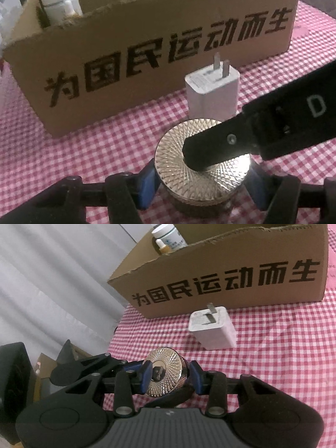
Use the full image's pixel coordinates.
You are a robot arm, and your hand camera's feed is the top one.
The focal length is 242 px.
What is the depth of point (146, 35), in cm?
19.6
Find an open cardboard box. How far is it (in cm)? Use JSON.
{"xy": [152, 54], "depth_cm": 21.2}
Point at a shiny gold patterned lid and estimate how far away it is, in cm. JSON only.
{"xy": [197, 185], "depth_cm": 11.7}
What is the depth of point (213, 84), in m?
0.195
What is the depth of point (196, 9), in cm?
20.3
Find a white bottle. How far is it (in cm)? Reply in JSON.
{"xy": [60, 1], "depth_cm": 25.7}
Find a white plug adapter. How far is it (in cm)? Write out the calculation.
Pixel: (212, 93)
Edge pixels: (185, 86), (239, 90)
Apparent size = √((239 - 185)² + (90 - 86)²) = 54 px
Actual size ≈ 4.6 cm
Distance from the camera = focal length × actual size / apparent size = 242 × 4.6 / 54 = 20.6 cm
